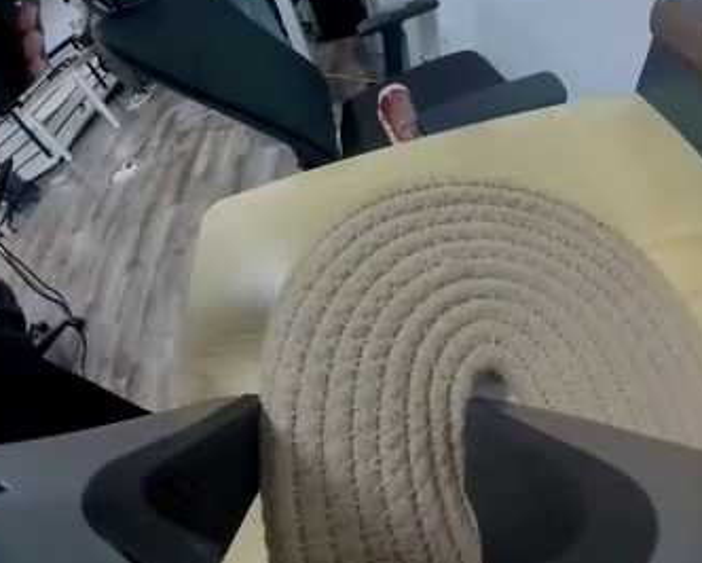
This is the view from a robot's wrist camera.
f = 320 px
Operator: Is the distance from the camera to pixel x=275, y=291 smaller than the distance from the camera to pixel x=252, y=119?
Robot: Yes
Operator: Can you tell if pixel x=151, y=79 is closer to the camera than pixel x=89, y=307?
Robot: Yes
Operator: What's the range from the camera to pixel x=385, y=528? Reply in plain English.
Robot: The z-distance from the camera to pixel x=385, y=528 is 82 millimetres.
